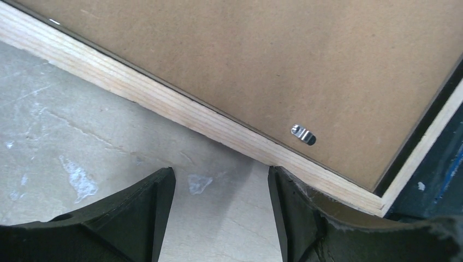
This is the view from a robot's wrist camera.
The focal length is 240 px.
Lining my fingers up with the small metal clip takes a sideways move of 2.2 in to the right.
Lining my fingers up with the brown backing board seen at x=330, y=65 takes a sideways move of 2.8 in to the right.
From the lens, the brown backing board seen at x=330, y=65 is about 6.1 in away.
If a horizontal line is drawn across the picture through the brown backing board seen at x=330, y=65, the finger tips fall below it.
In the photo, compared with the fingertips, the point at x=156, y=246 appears lower.
